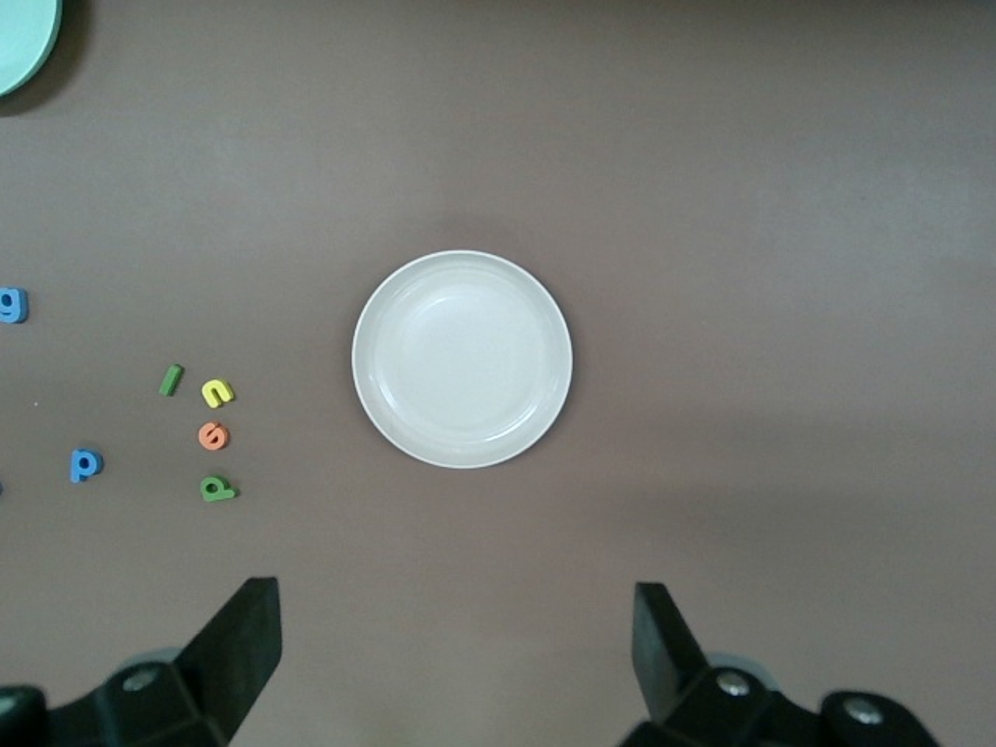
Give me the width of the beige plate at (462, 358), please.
About 19.8 cm.
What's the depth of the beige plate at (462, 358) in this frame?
Close to 56.1 cm.
